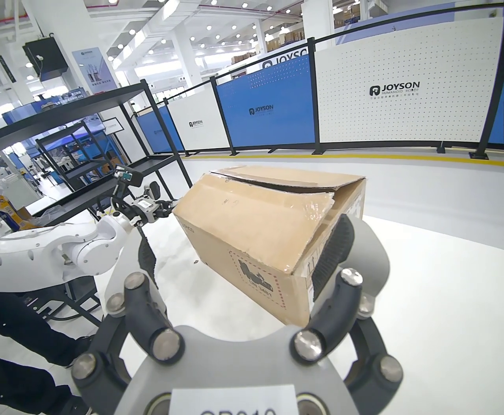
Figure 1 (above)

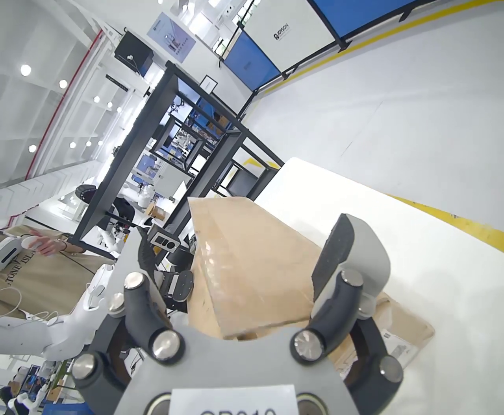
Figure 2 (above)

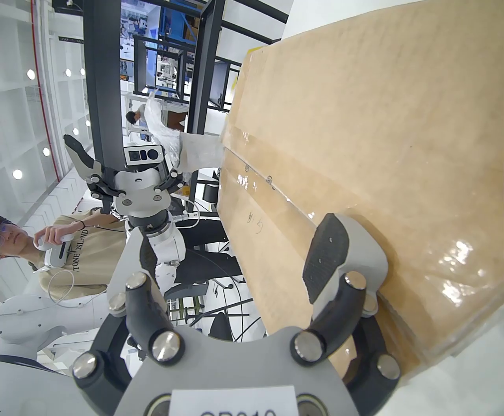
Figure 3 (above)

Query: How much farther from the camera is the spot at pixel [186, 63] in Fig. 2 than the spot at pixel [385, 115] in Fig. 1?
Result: 1.39 metres
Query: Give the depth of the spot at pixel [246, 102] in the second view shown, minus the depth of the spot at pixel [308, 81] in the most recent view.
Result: 3.61 metres
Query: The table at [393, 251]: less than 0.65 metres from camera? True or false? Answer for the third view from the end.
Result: true
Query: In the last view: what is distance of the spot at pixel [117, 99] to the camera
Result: 0.75 metres
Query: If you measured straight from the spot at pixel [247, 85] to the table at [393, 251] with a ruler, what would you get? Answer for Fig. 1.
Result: 2.61 metres
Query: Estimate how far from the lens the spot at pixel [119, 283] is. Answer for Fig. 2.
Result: 0.08 metres
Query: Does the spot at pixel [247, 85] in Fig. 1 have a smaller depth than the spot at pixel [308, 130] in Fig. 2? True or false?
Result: false
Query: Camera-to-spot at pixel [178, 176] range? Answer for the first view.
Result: 2.81 metres
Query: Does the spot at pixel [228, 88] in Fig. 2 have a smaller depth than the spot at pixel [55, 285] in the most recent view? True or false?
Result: false
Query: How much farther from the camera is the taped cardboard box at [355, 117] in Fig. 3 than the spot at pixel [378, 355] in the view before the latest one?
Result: 0.04 metres
